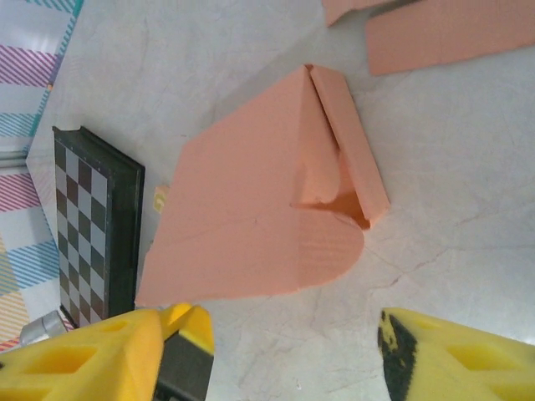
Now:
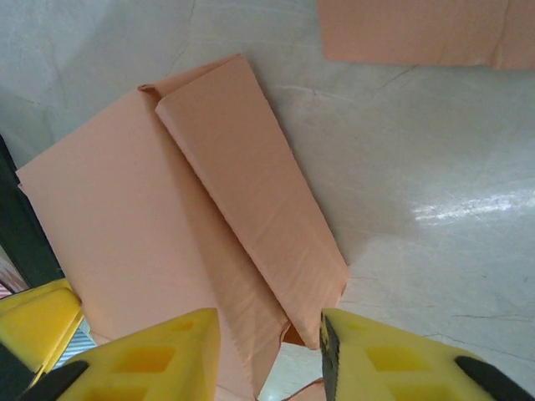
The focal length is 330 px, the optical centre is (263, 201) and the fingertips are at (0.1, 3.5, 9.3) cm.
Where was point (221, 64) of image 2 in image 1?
[334, 71]
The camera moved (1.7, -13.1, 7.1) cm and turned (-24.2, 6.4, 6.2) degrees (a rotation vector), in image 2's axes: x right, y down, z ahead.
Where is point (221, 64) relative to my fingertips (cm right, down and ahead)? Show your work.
Match in image 1: (334, 71)
Lens distortion: small
Without the rotation = (334, 71) rotated by (24.2, -6.4, -6.2) degrees = (285, -140)
Disparity in y = -140 - 64 = -204 px
Pixels from centre = -140 - 201 = -341 px
Depth = (focal length * move down - pixels from centre * move ahead) / disparity = (330 * (-13.1) - (-341) * 7.1) / (-204) = (-4323 - (-2421.1)) / (-204) = -1901.9 / (-204) = 9.3 cm
Right of the camera = (x - centre x) * depth / focal length = (221 - 263) * 9.3 / 330 = -1.2 cm
Down from the camera = (y - centre y) * depth / focal length = (64 - 201) * 9.3 / 330 = -3.9 cm
From the fingertips = (right, down, depth) - fingertips = (-1.2, -3.9, 9.3) - (0.1, 3.5, 9.3) = (-1.3, -7.4, 0.0) cm
Would closing now pinch that exact spot? no
